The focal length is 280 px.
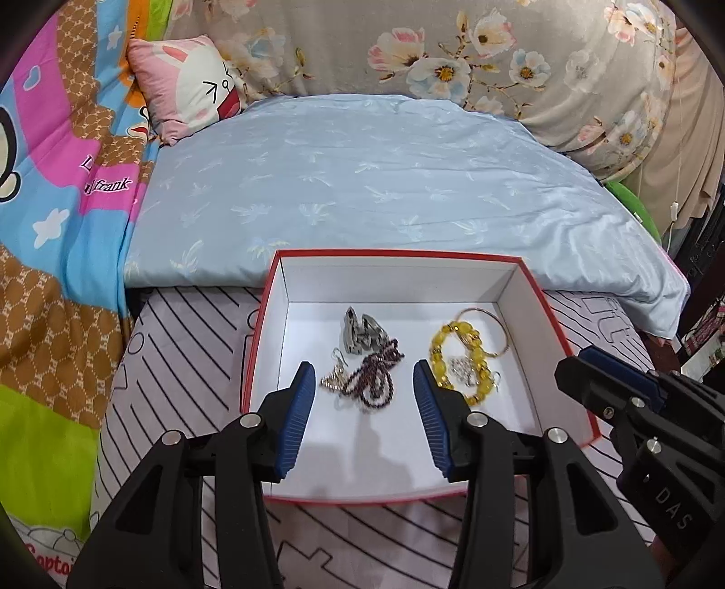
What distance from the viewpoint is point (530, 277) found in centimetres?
22.5

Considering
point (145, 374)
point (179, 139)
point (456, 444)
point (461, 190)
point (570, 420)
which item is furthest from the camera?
point (179, 139)

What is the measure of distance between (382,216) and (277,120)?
50.7 centimetres

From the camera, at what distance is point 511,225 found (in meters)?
0.329

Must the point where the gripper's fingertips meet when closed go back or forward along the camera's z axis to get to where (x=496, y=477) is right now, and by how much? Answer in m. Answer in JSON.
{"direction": "back", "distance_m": 0.079}

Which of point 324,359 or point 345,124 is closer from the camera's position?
point 324,359

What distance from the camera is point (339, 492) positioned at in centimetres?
15.6

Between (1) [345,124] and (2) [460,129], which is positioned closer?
(1) [345,124]

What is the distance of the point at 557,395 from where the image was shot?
176 mm

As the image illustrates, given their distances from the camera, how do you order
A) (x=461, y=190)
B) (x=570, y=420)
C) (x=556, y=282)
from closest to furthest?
1. (x=570, y=420)
2. (x=556, y=282)
3. (x=461, y=190)

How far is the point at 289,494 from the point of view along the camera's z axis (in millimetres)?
151

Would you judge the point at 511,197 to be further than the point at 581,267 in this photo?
Yes

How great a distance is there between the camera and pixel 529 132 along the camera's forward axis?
2.576 feet

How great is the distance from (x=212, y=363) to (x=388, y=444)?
0.160 meters

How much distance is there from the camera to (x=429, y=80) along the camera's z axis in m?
0.724

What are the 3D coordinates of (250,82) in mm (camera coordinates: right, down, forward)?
(-376, -714, 681)

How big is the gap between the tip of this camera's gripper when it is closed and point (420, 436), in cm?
10.2

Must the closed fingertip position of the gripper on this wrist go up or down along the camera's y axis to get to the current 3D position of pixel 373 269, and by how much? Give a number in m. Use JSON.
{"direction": "up", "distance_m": 0.056}

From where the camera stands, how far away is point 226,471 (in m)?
0.053

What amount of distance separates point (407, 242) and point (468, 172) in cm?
26.6

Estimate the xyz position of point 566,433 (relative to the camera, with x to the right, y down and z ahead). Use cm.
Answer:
(6.3, 4.3, 6.1)

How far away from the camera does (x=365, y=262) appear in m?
0.234

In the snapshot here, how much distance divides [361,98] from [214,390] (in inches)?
35.23

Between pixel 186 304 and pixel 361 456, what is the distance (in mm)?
224

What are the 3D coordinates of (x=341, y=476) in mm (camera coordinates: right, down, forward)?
(-15, 127, 164)

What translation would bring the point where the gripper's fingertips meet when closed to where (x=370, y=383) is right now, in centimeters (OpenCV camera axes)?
(0.7, 3.5, 8.0)

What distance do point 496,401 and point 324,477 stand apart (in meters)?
0.153
